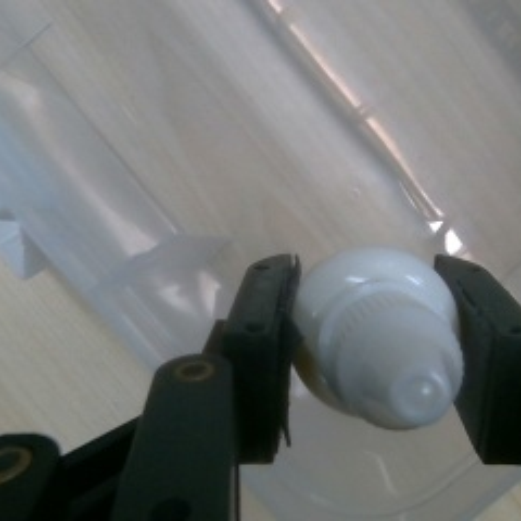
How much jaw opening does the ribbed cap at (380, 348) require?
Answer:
0.9 inches.
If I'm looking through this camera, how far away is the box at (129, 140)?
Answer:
8.1 inches.
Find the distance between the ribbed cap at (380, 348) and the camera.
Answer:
2.8 inches.
